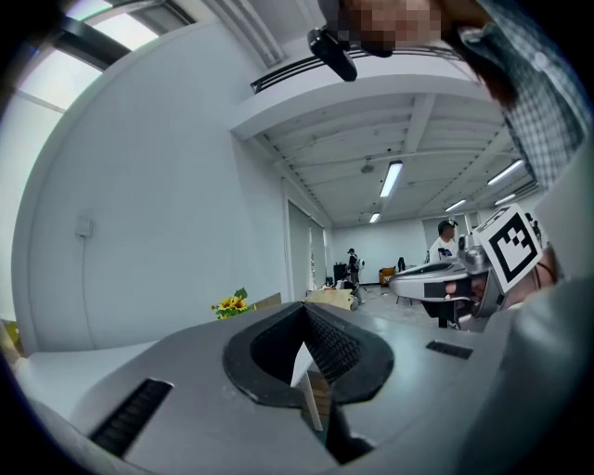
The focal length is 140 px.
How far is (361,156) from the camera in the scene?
6.253 ft

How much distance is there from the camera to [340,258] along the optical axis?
15.493 feet

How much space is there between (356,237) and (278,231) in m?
3.631

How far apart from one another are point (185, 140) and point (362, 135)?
193.2cm

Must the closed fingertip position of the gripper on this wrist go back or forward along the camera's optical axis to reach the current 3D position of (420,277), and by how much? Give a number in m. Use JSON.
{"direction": "forward", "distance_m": 0.026}

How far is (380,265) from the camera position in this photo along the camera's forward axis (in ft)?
14.258

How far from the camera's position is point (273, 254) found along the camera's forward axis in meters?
1.639

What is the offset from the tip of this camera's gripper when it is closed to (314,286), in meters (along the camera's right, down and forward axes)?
(0.376, 1.225, 3.328)

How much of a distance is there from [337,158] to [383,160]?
78.6 centimetres

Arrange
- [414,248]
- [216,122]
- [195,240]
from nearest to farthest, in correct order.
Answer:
[195,240] < [216,122] < [414,248]

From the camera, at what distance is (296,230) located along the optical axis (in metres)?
2.826

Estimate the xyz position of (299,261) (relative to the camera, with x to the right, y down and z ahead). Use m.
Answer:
(0.005, 0.504, 2.786)

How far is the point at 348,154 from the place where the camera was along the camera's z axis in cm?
188.4

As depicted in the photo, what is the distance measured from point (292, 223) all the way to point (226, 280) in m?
1.881

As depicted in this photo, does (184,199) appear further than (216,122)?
No

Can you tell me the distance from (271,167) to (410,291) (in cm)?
202.9

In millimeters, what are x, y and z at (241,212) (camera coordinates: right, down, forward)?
(-520, -212, 1208)

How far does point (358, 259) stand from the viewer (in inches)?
180.24

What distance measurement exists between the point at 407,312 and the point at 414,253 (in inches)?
104.57

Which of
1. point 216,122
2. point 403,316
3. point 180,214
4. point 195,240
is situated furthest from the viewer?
point 403,316

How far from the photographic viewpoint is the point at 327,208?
13.008 feet

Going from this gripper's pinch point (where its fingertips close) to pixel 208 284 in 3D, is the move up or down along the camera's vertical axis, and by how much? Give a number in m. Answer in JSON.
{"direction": "down", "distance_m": 0.268}

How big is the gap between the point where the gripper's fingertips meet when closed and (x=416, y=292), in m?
0.140

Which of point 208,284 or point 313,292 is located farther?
point 313,292

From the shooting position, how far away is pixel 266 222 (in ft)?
5.191

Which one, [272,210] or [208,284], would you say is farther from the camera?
[272,210]

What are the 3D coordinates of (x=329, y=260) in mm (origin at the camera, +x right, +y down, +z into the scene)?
(1038, 836, 4752)
